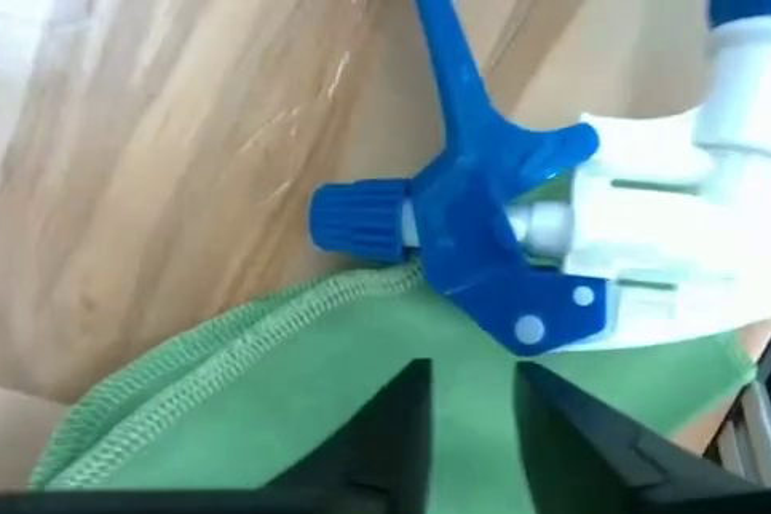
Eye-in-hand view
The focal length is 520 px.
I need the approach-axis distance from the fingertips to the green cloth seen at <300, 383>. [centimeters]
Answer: 0.6 centimeters
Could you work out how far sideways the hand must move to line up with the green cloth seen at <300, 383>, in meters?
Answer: left by 0.039 meters
